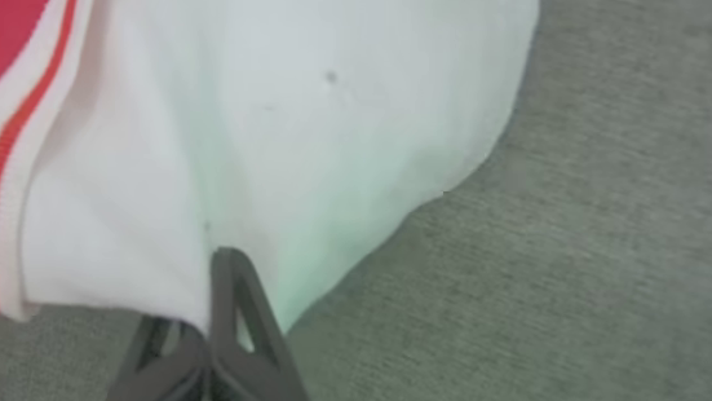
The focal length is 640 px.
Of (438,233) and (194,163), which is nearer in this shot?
(194,163)

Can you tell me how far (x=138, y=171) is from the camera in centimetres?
10.3

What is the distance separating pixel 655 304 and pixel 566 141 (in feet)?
0.138

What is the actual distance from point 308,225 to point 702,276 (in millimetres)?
100

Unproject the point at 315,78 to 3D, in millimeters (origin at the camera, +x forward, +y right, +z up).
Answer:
(126, -8, 24)

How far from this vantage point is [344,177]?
12.4 cm

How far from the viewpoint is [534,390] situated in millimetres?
169

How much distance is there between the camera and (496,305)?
16.9cm

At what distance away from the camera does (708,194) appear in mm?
170

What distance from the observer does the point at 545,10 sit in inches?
6.80

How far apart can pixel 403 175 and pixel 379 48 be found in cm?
2.6

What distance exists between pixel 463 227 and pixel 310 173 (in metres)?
0.060

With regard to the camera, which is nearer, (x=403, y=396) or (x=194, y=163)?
(x=194, y=163)

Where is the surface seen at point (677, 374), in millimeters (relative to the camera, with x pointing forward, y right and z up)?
(169, 72, -39)

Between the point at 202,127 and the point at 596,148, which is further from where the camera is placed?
the point at 596,148

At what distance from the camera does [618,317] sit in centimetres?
16.9

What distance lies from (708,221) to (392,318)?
75 mm

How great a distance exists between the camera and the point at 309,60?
127mm

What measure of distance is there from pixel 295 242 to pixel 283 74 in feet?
0.108

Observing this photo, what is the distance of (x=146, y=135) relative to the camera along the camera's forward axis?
4.12 inches

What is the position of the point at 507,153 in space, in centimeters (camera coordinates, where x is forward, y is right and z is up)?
(17.1, 3.6, 1.2)
